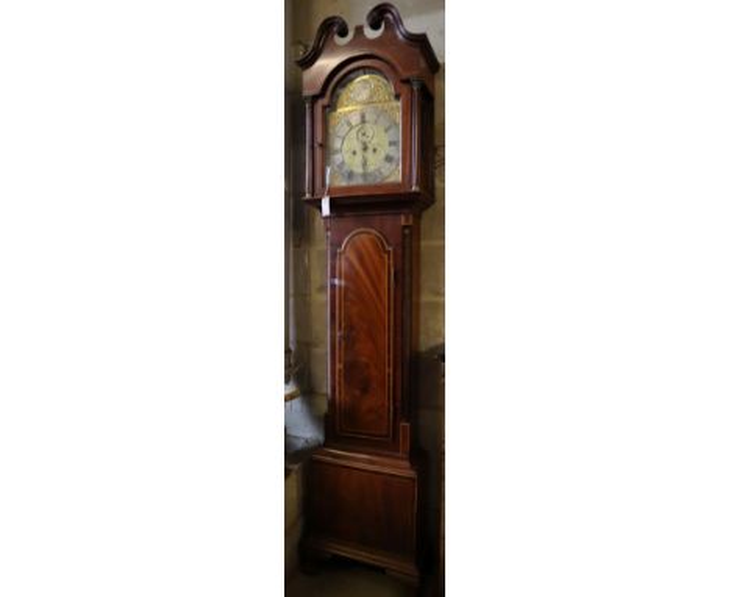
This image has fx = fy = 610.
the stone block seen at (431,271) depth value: 2.5m
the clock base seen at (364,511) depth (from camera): 2.4m
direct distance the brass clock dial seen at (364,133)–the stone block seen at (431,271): 0.6m
